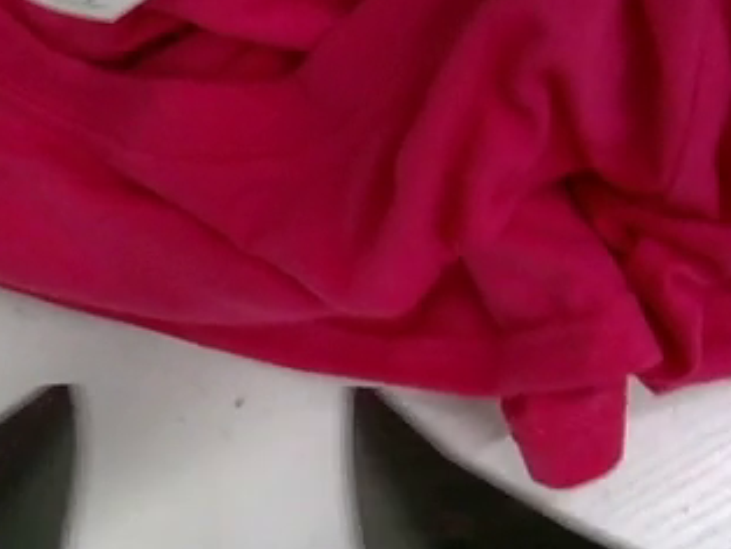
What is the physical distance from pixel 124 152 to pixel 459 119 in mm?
89

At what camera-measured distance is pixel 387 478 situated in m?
0.103

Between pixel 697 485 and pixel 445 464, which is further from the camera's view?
pixel 697 485

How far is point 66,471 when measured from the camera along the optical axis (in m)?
0.136

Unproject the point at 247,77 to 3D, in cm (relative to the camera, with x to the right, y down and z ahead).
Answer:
(-2.9, -4.9, 22.5)

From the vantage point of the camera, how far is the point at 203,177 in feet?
0.740

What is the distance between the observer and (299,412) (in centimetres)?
26.8

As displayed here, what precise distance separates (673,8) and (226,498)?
17.5 centimetres

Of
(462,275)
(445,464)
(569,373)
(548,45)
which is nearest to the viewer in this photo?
(445,464)

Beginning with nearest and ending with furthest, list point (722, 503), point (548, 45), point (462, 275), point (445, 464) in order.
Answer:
1. point (445, 464)
2. point (548, 45)
3. point (462, 275)
4. point (722, 503)

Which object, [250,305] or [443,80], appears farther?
[250,305]

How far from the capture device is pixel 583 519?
266mm

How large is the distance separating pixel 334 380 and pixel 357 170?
78mm

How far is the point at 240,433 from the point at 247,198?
79 millimetres

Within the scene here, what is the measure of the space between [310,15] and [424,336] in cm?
8.9

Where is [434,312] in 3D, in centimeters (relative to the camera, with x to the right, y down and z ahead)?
(1.7, 1.0, 24.6)

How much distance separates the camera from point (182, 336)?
0.268m

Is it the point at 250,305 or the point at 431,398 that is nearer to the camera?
the point at 250,305

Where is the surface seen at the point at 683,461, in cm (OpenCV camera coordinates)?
(8.8, 5.3, 26.6)

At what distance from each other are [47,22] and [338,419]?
0.136 m

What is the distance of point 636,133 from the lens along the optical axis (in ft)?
0.670

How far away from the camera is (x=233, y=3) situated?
0.675 ft

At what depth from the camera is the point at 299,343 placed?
26.0 cm
